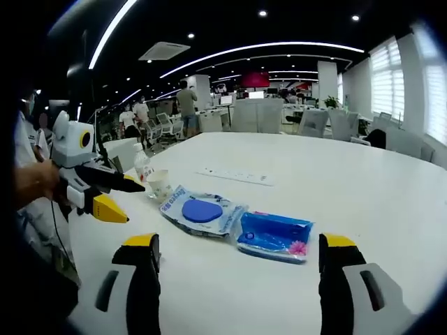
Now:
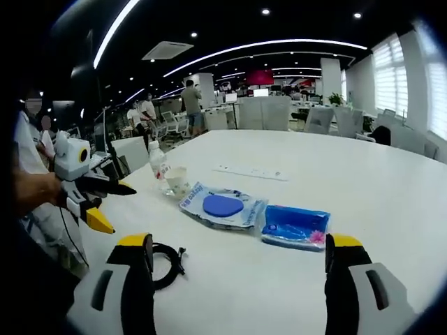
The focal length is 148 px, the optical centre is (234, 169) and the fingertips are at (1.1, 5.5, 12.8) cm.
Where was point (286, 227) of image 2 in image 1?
[263, 236]
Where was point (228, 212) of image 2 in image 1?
[206, 218]
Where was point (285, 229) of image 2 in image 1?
[263, 238]
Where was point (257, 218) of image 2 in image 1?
[233, 225]
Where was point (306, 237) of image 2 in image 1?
[285, 248]
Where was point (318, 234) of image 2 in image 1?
[299, 245]
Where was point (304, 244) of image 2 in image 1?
[282, 255]
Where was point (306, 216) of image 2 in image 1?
[285, 225]
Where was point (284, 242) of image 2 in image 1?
[261, 252]
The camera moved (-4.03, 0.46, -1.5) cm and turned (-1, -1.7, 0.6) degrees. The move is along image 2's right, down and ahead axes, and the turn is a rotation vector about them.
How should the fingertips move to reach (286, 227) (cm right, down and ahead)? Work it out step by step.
In image 1: (263, 236)
Lens distortion: too large to triangulate
Depth by eye ≈ 26.9 cm
Right of the camera ≈ 10.5 cm
Down from the camera ≈ 11.7 cm
Offset = (right, down, depth) − fingertips = (10.5, 11.7, 26.9) − (1.1, 5.5, 12.8) = (9.4, 6.2, 14.1) cm
Between the fingers? no
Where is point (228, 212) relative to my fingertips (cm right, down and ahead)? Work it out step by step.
In image 1: (206, 218)
Lens distortion: too large to triangulate
Depth by eye ≈ 34.1 cm
Right of the camera ≈ -1.3 cm
Down from the camera ≈ 10.2 cm
Offset = (right, down, depth) − fingertips = (-1.3, 10.2, 34.1) − (1.1, 5.5, 12.8) = (-2.4, 4.7, 21.3) cm
Between the fingers? no
